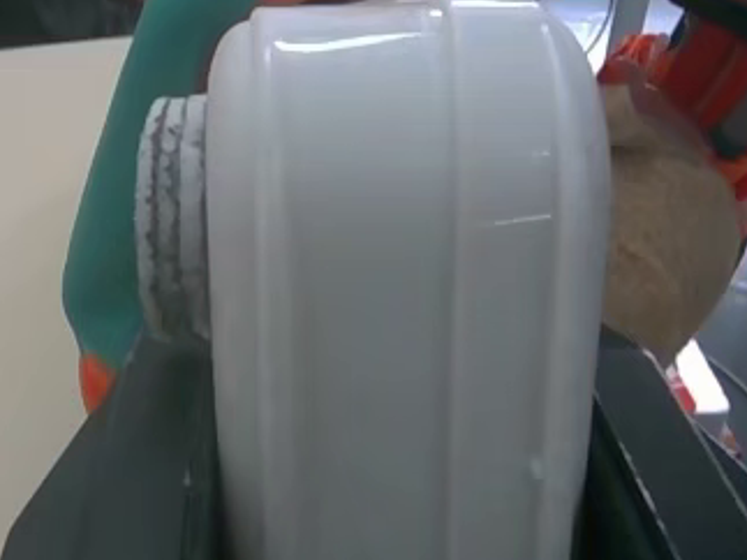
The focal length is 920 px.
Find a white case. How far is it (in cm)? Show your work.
Pixel: (410, 151)
Endpoints: (218, 403), (588, 403)
Apparent size = 588 − 218 = 370 px
True size ≈ 2.5 cm
Depth = focal length × true size ÷ apparent size = 920 × 2.5 ÷ 370 = 6.2 cm
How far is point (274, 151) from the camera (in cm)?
6.0
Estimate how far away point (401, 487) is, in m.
0.062
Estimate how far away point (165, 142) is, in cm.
7.3
